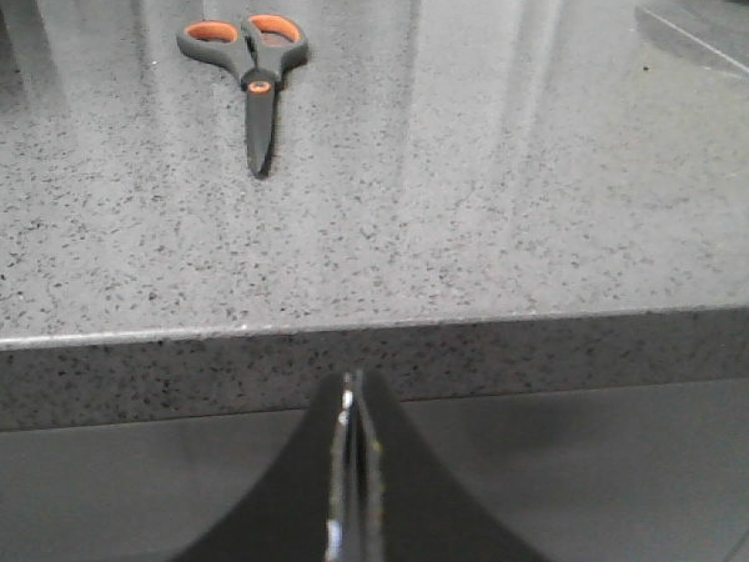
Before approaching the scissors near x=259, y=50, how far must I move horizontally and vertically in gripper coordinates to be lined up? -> Left: 0.05 metres / up: 0.05 metres
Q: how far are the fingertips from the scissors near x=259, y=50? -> About 0.29 metres
